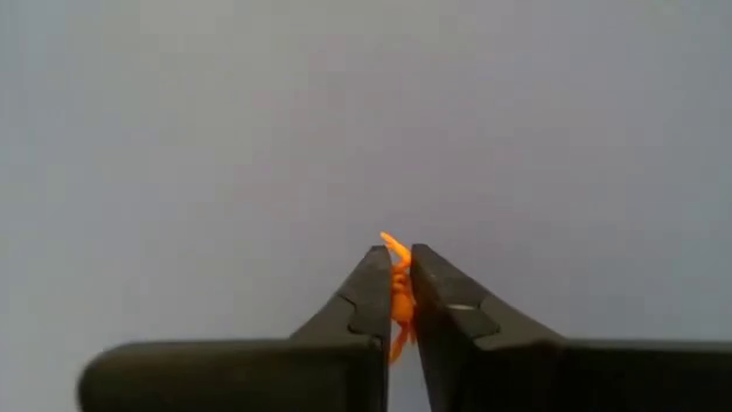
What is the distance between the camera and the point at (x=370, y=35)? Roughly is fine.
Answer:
Somewhere near 15 cm.
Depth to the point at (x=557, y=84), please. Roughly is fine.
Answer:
Close to 13 cm.
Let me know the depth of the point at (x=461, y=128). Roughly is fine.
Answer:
The camera is 14 cm from the point at (x=461, y=128).
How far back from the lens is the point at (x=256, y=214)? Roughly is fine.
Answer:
It's about 14 cm away.
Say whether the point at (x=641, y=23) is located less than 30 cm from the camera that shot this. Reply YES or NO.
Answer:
YES.
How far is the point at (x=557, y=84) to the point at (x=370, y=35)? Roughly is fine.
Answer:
7 cm
